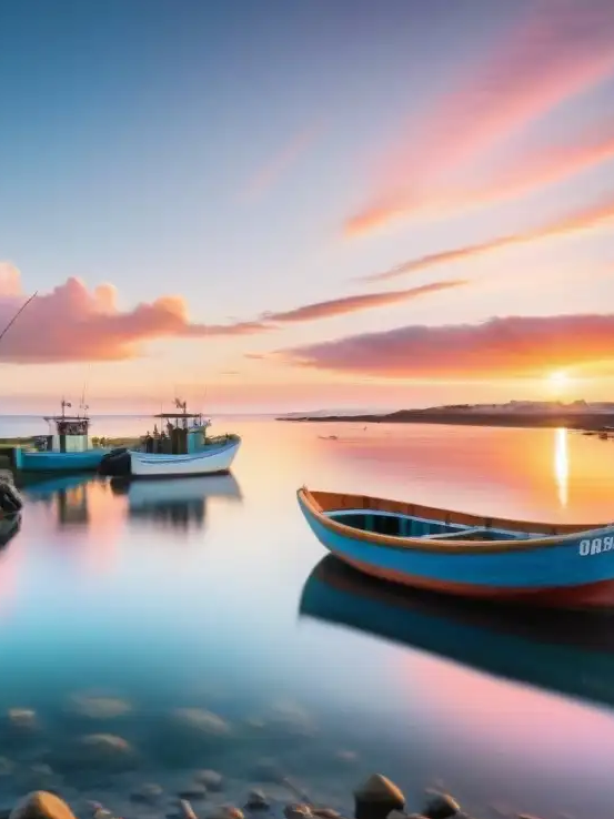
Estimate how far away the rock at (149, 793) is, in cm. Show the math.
Edge pixels: (130, 794), (163, 794)
Physical span ≈ 37.1 cm
Span in the image = 163 - 130 = 33 px
Focal length ≈ 640 px
Distance = focal length × physical span / span in the image = 640 × 37.1 / 33 = 719.5 cm
